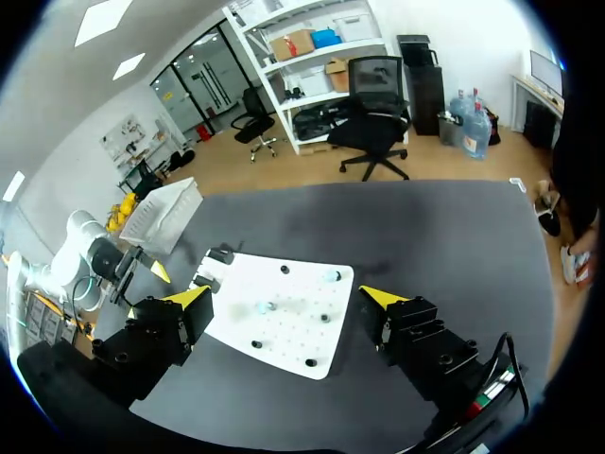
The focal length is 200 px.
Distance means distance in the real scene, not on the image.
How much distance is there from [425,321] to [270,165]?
218.2 centimetres

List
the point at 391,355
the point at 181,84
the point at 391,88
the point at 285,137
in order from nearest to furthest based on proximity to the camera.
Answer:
the point at 391,355 → the point at 391,88 → the point at 285,137 → the point at 181,84

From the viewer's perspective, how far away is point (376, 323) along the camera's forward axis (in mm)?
76

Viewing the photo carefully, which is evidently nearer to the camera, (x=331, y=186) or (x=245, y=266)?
(x=245, y=266)

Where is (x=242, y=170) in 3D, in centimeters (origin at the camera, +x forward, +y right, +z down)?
(230.3, -58.4, -59.5)

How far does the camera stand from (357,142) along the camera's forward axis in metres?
1.129

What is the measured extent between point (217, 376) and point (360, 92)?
170.8cm

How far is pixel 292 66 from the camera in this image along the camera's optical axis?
1.643 m

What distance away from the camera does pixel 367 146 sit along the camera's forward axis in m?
1.092

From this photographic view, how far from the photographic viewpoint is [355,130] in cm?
122.8

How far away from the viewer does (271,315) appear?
10.19 inches

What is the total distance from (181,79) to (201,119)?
3.739 ft

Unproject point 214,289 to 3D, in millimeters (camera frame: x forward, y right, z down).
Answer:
(302, -128, 116)

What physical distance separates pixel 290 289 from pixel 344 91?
1.657 m

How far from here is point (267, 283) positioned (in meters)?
0.298

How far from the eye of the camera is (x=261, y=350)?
0.227 meters

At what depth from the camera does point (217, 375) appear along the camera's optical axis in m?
0.219

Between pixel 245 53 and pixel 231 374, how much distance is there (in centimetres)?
411.7

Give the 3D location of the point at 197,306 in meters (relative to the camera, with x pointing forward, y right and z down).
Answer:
(0.082, -0.045, 0.042)

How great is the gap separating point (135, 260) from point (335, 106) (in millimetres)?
1903

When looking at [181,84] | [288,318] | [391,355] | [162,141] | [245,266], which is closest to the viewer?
[391,355]

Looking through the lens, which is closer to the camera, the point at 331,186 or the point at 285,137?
the point at 331,186
